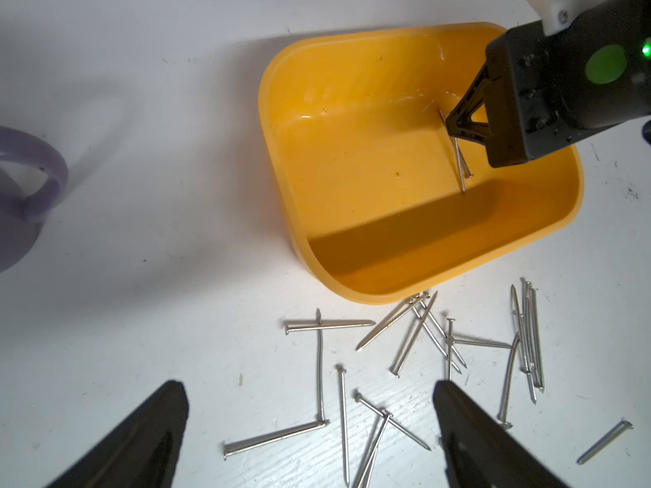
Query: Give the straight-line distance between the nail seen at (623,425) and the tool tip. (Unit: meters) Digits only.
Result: 0.374
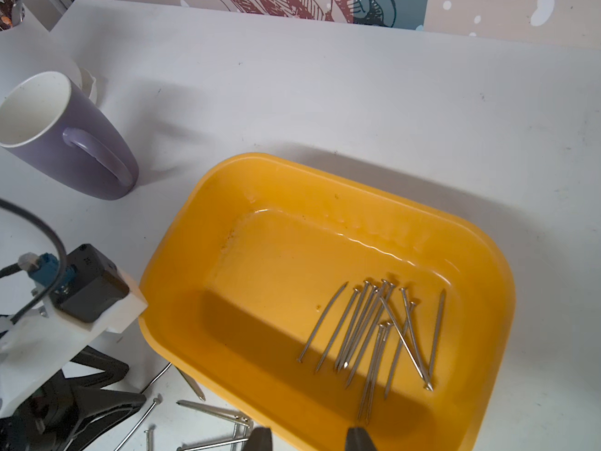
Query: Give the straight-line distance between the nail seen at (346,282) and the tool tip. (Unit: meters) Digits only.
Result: 0.180
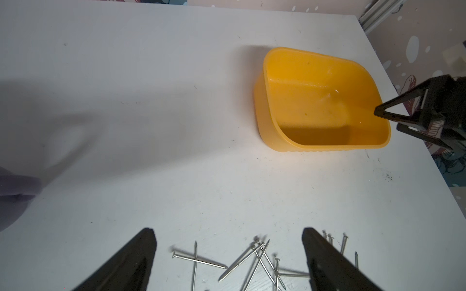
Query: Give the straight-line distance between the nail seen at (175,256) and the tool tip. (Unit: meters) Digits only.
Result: 0.148
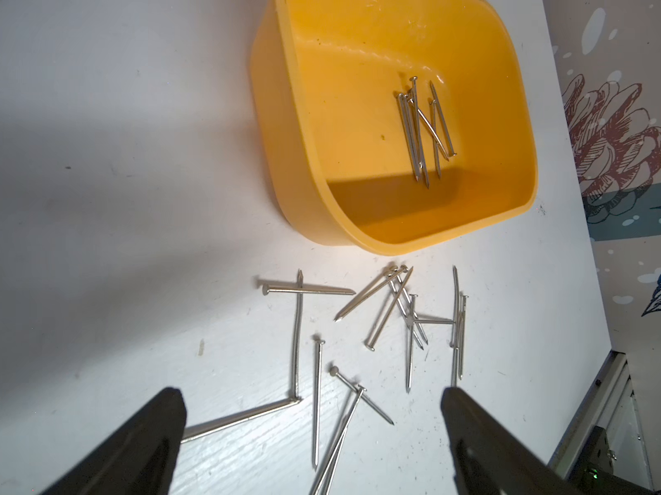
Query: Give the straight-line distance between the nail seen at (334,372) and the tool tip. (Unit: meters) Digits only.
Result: 0.096
